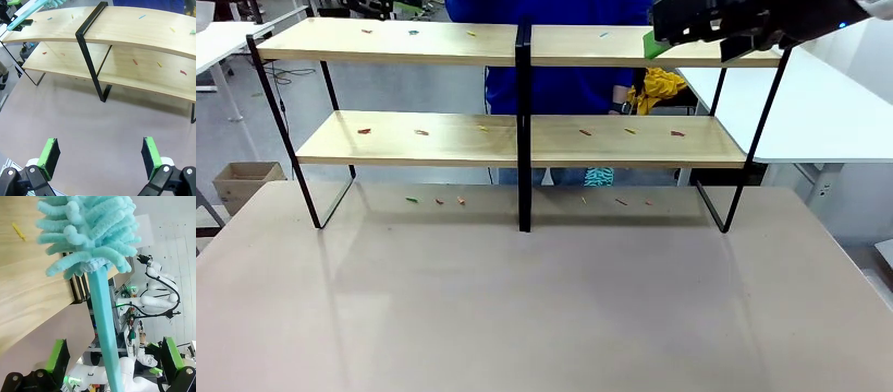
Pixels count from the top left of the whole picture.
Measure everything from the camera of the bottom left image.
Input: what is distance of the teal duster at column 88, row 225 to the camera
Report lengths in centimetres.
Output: about 11.1 cm
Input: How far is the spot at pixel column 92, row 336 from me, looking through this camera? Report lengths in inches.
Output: about 41.2 in
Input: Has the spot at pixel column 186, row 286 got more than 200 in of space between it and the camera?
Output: no
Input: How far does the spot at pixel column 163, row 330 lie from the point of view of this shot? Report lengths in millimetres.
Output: about 3530 mm
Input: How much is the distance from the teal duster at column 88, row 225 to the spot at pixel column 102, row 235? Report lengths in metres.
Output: about 0.011 m
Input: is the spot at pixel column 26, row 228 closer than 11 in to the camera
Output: yes
